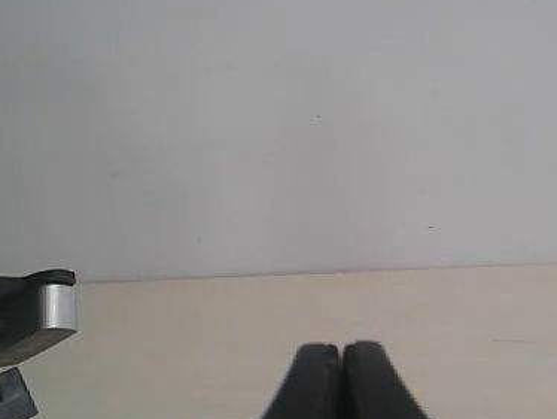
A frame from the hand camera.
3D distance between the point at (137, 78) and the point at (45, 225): 19.4 centimeters
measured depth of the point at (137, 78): 70.6 centimeters
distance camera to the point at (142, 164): 73.4 centimeters
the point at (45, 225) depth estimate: 78.4 centimeters
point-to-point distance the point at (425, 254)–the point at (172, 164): 26.0 centimeters
